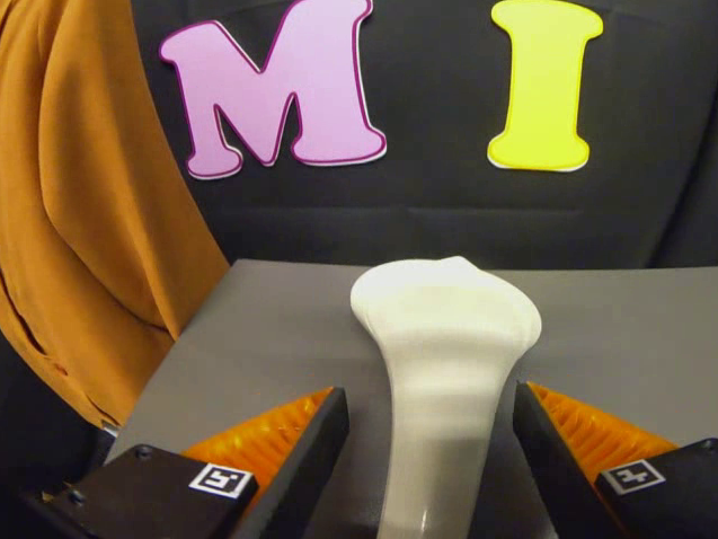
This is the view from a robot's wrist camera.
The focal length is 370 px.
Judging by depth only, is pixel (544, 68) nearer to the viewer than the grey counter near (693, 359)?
no
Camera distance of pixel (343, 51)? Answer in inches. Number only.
17.8
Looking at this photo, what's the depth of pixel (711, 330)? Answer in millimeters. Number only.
161
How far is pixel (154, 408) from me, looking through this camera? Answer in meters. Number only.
0.213
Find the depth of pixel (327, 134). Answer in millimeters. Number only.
564
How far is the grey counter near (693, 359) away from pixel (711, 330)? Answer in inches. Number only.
1.3
